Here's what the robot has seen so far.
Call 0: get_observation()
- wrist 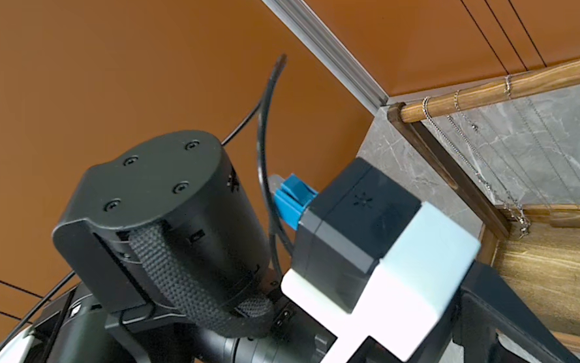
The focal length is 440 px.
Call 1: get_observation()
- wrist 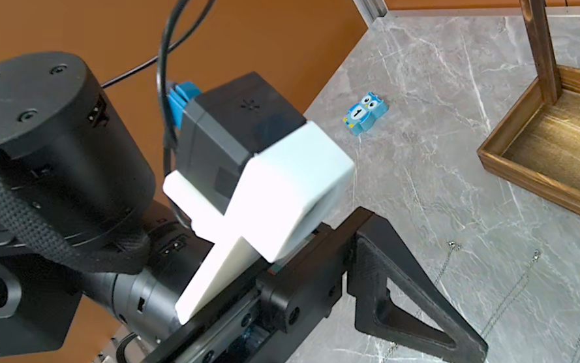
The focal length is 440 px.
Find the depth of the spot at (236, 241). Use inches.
6.8
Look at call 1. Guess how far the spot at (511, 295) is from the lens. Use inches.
16.3
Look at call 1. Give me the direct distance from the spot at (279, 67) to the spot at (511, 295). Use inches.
24.0
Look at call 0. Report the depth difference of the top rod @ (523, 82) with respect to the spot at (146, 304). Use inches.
3.6
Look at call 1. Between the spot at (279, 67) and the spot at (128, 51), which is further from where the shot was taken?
spot at (279, 67)
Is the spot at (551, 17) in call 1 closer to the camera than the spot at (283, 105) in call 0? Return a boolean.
True
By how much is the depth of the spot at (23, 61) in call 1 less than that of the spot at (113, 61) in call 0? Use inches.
22.3
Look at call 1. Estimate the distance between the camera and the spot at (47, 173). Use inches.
7.8
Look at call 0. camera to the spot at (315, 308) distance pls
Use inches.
7.8
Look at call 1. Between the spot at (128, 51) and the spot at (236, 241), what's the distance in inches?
25.1
